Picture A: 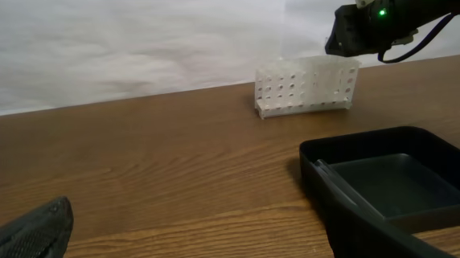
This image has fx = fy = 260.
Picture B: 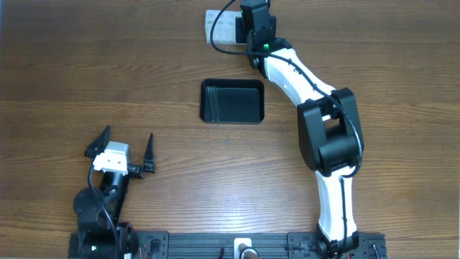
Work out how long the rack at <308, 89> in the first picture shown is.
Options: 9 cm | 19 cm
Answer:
19 cm
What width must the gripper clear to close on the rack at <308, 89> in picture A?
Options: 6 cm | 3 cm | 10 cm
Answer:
10 cm
